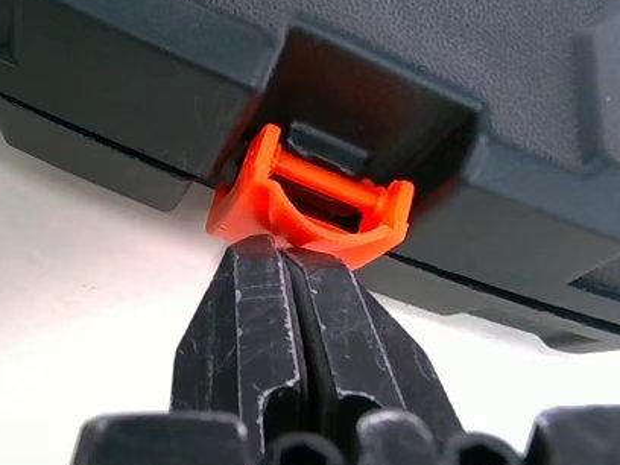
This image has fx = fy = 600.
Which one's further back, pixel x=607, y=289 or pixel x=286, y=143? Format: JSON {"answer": "pixel x=607, y=289"}
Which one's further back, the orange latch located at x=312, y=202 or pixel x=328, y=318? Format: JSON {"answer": "orange latch located at x=312, y=202"}
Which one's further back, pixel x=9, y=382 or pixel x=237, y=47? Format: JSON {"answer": "pixel x=9, y=382"}
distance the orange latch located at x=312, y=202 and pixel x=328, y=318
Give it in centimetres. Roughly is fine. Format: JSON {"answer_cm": 3}
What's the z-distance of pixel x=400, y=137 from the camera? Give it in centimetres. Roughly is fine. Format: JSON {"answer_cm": 10}
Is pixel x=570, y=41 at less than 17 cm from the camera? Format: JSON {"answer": true}
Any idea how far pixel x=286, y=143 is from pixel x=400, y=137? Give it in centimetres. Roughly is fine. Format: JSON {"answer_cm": 2}
